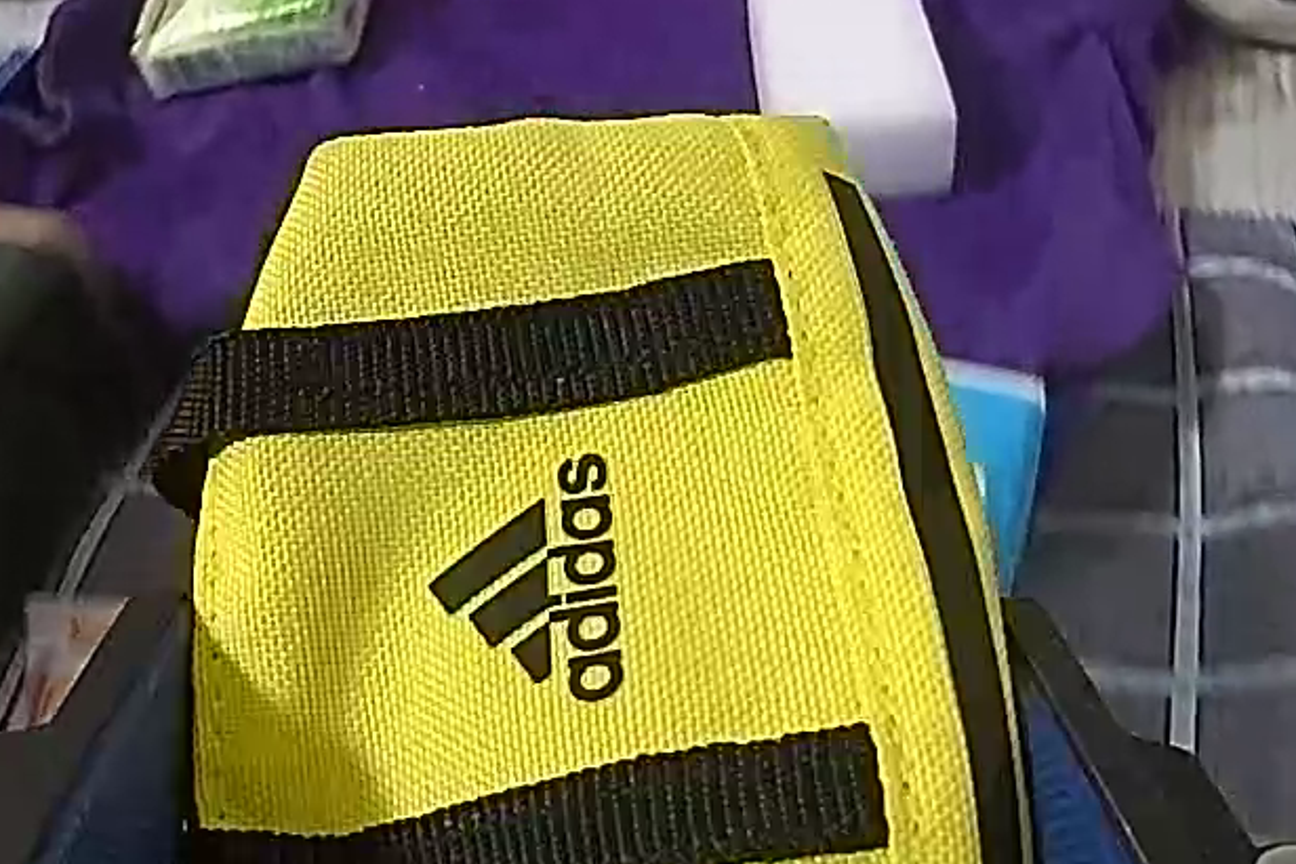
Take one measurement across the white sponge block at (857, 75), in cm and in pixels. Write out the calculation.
Actual span: about 5.0 cm
Edge pixels: (759, 86), (941, 66)
Span in the image = sqrt((941 - 759)^2 + (86 - 66)^2) = 183 px
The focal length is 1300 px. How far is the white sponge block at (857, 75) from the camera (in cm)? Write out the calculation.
Depth = focal length * actual span / span in the image = 1300 * 5.0 / 183 = 35.5 cm
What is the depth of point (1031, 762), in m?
0.095
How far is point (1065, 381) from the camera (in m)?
0.250
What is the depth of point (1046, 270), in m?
0.288
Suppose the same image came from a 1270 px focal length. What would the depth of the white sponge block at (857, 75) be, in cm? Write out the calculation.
Depth = focal length * actual span / span in the image = 1270 * 5.0 / 183 = 34.7 cm
